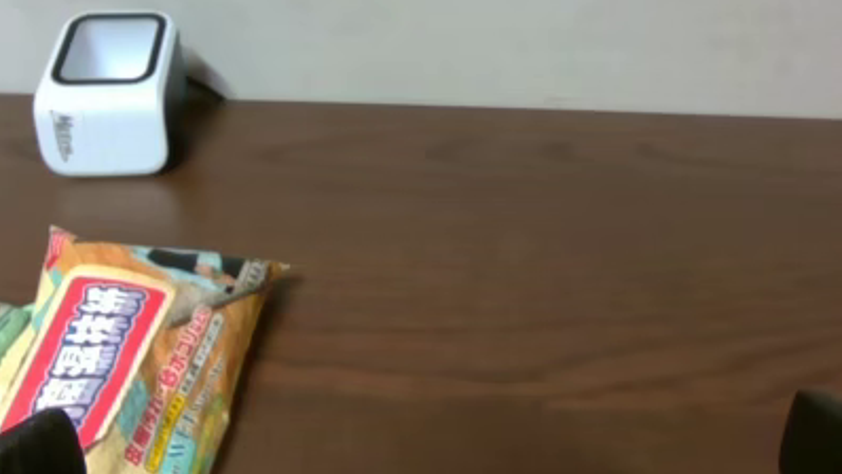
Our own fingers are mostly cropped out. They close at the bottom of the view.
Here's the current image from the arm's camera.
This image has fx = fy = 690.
Which way is the white barcode scanner from the gripper, left or right? Answer: left
how much do we shift the wrist sideways to center the fingers on the pale yellow snack bag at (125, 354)
(Unit: cm) Answer: left: 11.7 centimeters
Project the fingertip-to-pale yellow snack bag vector onto the approach axis: how long is it, in cm? Answer: 15.2 centimeters
